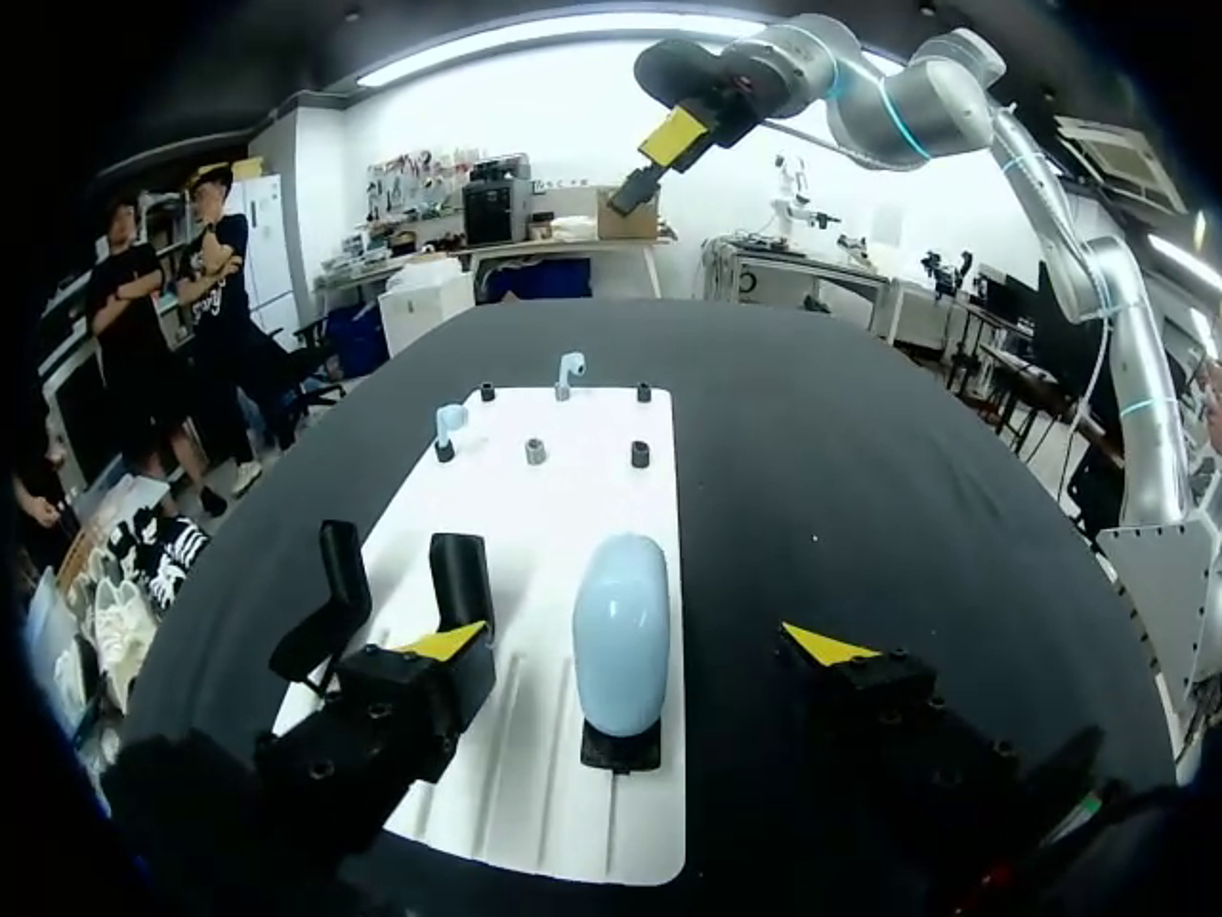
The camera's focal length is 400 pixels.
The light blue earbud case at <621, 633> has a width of 2.3 centimeters.
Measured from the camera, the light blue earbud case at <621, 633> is 8.8 centimeters away.
